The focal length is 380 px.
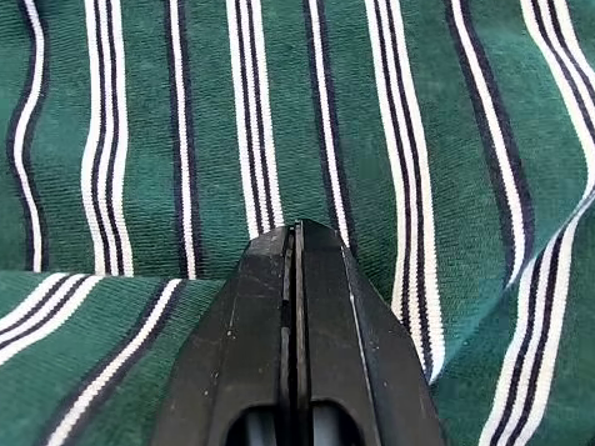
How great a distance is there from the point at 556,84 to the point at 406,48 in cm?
3.9

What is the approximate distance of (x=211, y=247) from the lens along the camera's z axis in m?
0.10

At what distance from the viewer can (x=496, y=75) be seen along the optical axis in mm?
101

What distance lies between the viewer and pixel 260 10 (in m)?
0.11

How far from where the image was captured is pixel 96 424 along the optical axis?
0.213ft

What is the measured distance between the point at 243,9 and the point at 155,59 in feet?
0.10

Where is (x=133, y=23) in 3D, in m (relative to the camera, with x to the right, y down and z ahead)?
(-0.050, -0.060, 0.111)

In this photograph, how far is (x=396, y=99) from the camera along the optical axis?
0.10m

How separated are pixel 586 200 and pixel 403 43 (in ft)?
0.21

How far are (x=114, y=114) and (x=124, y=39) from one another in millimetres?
23

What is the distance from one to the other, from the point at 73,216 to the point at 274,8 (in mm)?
88

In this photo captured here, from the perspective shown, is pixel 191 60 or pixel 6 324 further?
pixel 191 60

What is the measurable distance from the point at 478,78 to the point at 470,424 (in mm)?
86

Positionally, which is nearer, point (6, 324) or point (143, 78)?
point (6, 324)

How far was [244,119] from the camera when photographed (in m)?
0.11

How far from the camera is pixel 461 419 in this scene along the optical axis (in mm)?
95

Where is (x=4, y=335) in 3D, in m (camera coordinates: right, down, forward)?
(-0.062, 0.024, 0.076)

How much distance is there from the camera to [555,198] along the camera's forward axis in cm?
9.5

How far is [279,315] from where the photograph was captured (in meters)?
0.07

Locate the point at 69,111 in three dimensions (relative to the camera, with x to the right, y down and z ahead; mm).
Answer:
(-70, -34, 111)
